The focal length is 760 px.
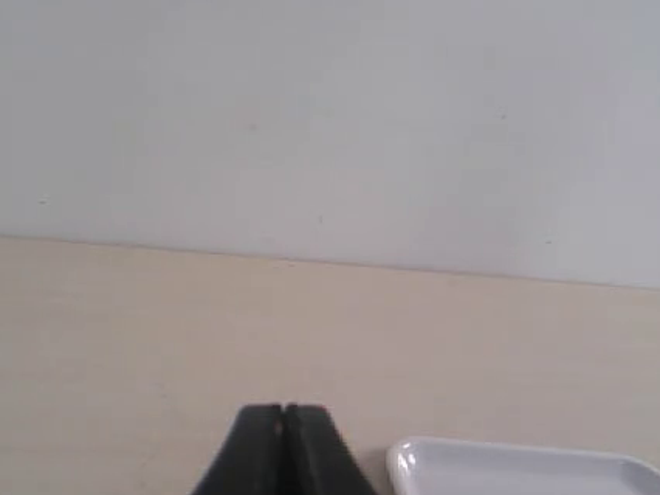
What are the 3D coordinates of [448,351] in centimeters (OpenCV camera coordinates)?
(9.5, 8.4, 62.2)

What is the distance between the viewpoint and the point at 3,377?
468 millimetres

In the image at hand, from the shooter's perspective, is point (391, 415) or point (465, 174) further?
point (465, 174)

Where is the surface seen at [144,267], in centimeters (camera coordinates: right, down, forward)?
(-16.0, 1.7, 65.1)

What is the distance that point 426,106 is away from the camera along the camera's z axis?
26.83 inches

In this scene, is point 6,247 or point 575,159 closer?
point 6,247

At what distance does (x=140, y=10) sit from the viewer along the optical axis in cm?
58.9

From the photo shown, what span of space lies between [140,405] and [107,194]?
0.808 feet

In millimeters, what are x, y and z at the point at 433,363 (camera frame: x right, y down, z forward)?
(80, 90, 598)

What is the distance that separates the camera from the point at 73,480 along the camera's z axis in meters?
0.40

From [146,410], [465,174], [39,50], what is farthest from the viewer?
[465,174]

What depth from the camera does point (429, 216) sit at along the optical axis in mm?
737

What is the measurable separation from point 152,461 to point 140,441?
1.9 centimetres

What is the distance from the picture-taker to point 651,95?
0.72 meters

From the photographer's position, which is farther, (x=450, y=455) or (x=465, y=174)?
(x=465, y=174)

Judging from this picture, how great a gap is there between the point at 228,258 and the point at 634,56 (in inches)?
15.94

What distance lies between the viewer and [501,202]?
2.450 feet

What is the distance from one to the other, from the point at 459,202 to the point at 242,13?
0.893 ft

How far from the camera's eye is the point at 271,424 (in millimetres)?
107

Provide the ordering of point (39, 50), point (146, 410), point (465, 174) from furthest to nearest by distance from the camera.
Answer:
point (465, 174) > point (39, 50) > point (146, 410)

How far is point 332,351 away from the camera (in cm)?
58.4

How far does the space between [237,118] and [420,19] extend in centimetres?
17.2

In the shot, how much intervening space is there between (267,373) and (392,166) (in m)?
0.25
